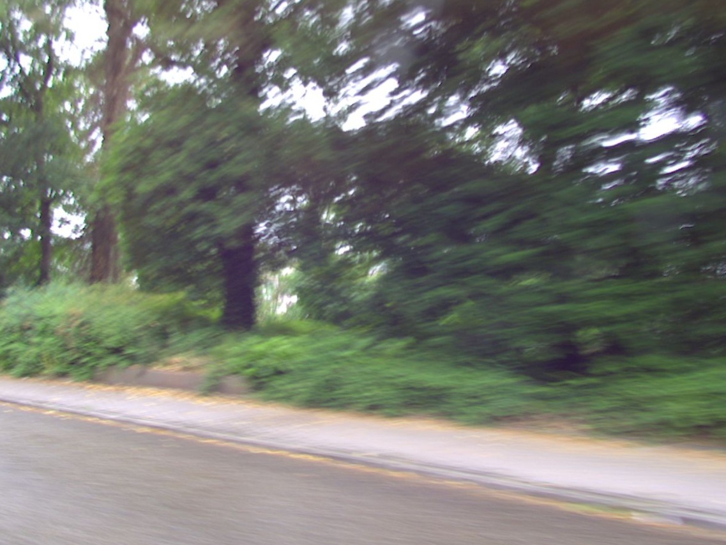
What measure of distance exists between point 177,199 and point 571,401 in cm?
752

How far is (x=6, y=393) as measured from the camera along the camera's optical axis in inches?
505

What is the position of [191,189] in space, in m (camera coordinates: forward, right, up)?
(11.60, -3.16, 1.49)

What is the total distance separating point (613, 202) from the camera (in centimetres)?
715

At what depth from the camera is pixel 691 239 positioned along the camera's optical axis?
7.20 m

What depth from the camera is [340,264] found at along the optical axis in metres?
10.7

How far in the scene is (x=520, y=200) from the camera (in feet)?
26.1

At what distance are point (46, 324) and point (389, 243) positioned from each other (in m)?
9.65

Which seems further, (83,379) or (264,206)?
(83,379)

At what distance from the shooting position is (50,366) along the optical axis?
49.2ft

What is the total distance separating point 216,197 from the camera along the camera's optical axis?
1340 cm

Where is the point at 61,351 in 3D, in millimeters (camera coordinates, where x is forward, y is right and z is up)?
(14388, -7143, -1803)

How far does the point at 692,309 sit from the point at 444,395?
3094 mm

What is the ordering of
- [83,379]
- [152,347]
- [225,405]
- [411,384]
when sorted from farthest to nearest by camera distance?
1. [83,379]
2. [152,347]
3. [225,405]
4. [411,384]

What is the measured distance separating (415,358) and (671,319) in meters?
3.84

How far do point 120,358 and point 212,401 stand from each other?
3.64 meters

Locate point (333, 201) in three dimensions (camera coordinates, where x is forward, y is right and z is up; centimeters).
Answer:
(1142, -54, 122)

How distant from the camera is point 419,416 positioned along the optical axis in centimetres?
870

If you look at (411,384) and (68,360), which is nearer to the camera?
(411,384)

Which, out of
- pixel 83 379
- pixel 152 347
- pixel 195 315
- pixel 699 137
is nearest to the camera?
pixel 699 137

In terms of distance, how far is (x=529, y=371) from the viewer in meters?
8.69

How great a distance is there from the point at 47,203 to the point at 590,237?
2479 cm

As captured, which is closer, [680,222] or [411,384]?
[680,222]
